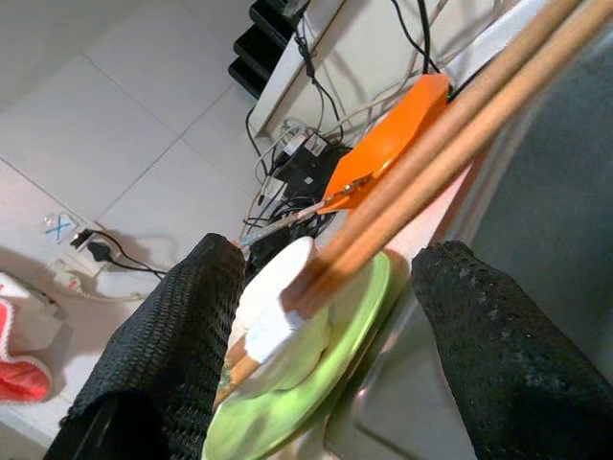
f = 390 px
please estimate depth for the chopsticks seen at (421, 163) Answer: 0.096 m
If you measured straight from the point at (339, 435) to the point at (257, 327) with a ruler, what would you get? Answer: 0.142 m
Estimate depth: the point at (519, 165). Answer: 0.298 m
